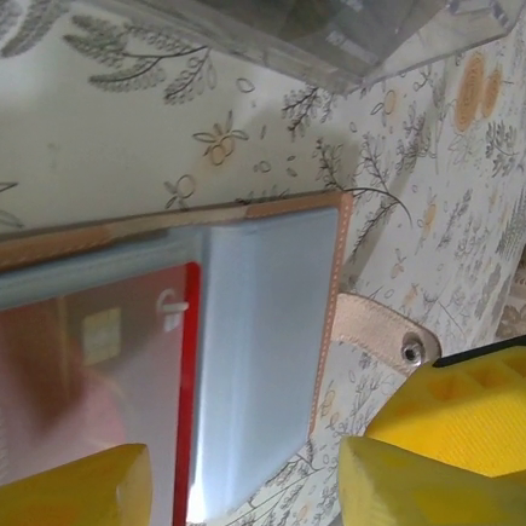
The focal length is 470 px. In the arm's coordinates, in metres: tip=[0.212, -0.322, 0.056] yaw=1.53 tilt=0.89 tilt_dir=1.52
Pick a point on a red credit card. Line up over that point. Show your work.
Red credit card: at (76, 387)
Going straight down, the gripper lands at: (148, 405)
Gap right in the image ≈ -0.017 m
Gap up in the image ≈ 0.014 m
Image right, in the arm's axes = (cos(yaw), sin(yaw)) = (cos(1.53), sin(1.53)) = (0.041, 0.999)
Image up, in the arm's axes = (-sin(yaw), cos(yaw)) = (-0.999, 0.041)
Move = gap right × image right + gap up × image up = -0.017 × (0.041, 0.999) + 0.014 × (-0.999, 0.041) = (-0.015, -0.016) m
Goal = tip + move = (0.212, -0.322) + (-0.015, -0.016) = (0.197, -0.338) m
Distance to move = √((-0.015)² + (-0.016)²) = 0.022 m
Already lined up (within 0.02 m)? 0.022 ≥ 0.02, so no
